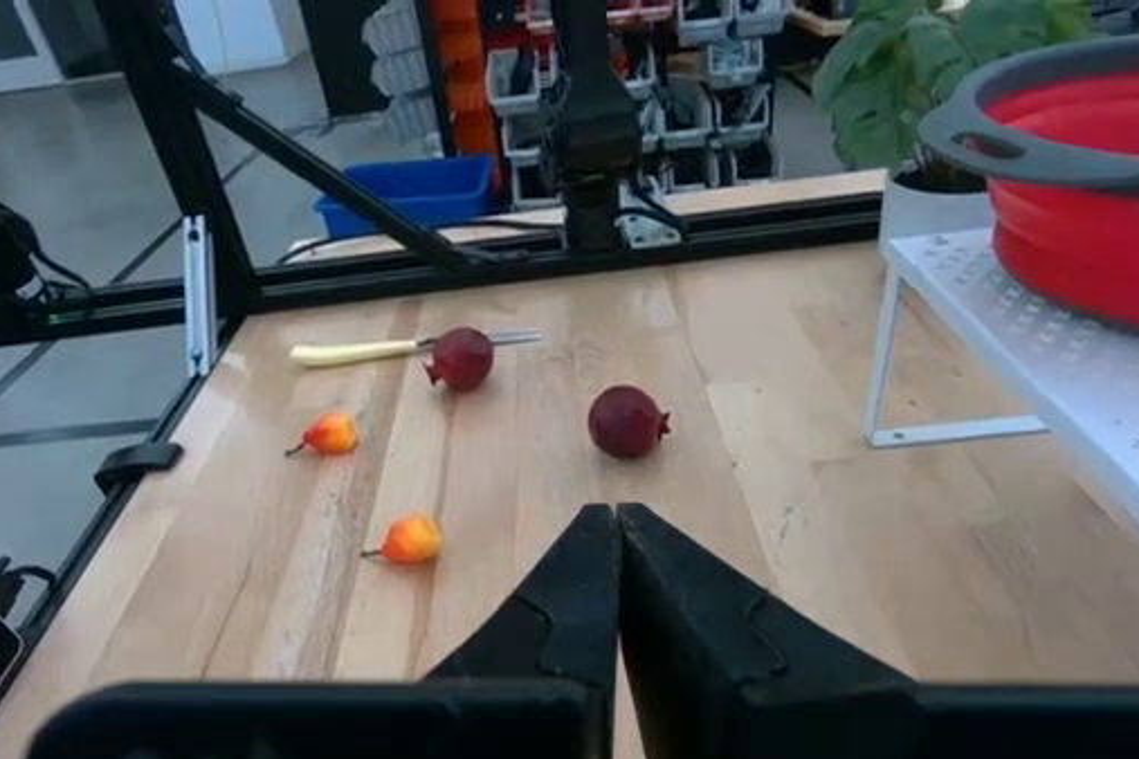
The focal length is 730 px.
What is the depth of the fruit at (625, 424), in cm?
46.5
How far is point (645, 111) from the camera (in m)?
2.174
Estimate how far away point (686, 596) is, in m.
0.073
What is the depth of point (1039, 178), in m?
0.246
